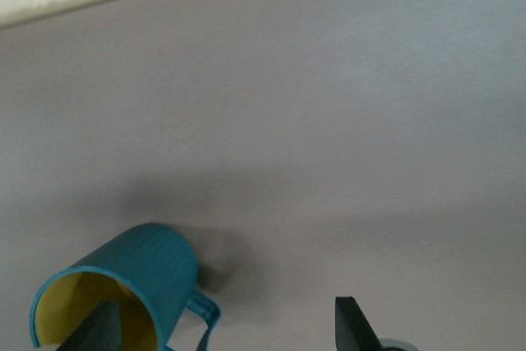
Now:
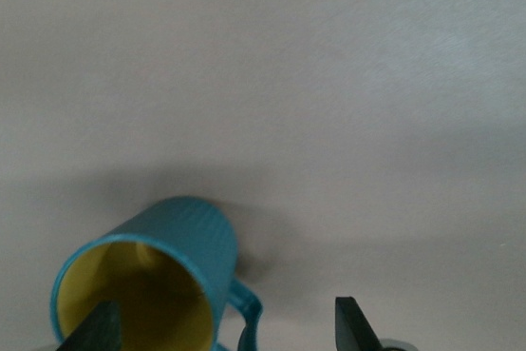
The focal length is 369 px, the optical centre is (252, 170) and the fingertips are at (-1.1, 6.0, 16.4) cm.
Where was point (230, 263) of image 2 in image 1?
[187, 281]
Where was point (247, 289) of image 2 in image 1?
[208, 299]
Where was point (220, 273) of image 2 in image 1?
[174, 293]
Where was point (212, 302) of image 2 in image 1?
[160, 319]
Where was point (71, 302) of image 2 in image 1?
[49, 318]
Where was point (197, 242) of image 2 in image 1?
[155, 268]
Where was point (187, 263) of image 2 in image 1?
[141, 291]
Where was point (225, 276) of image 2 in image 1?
[180, 294]
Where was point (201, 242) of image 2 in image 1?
[159, 268]
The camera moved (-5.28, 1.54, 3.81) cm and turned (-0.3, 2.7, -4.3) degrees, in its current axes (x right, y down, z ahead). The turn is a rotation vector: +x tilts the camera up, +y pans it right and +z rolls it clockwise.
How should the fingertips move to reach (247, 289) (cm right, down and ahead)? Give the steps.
Match in image 1: (208, 299)
Lens distortion: small
Corrected for the turn = (208, 299) rotated by (0.3, -2.7, 4.3) degrees = (181, 293)
Disparity in x = 181 - 247 = -66 px
Pixels from centre = 181 - 252 = -71 px
Depth = (focal length * move right - pixels from centre * move ahead) / disparity = (369 * (-5.28) - (-71) * 3.81) / (-66) = (-1948.32 - (-270.51)) / (-66) = -1677.81 / (-66) = 25.4 cm
Right of the camera = (x - centre x) * depth / focal length = (247 - 252) * 25.4 / 369 = -0.3 cm
Down from the camera = (y - centre y) * depth / focal length = (289 - 170) * 25.4 / 369 = 8.2 cm
Offset = (right, down, depth) - fingertips = (-0.3, 8.2, 25.4) - (-1.1, 6.0, 16.4) = (0.8, 2.2, 9.0) cm
Between the fingers? no
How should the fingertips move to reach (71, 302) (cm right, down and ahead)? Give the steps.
Match in image 1: (49, 318)
Lens distortion: small
Corrected for the turn = (49, 318) rotated by (0.3, -2.7, 4.3) degrees = (15, 303)
Disparity in x = 15 - 71 = -56 px
Pixels from centre = 15 - 252 = -237 px
Depth = (focal length * move right - pixels from centre * move ahead) / disparity = (369 * (-5.28) - (-237) * 3.81) / (-56) = (-1948.32 - (-902.97)) / (-56) = -1045.35 / (-56) = 18.7 cm
Right of the camera = (x - centre x) * depth / focal length = (71 - 252) * 18.7 / 369 = -9.2 cm
Down from the camera = (y - centre y) * depth / focal length = (302 - 170) * 18.7 / 369 = 6.7 cm
Offset = (right, down, depth) - fingertips = (-9.2, 6.7, 18.7) - (-1.1, 6.0, 16.4) = (-8.1, 0.7, 2.3) cm
Between the fingers? no
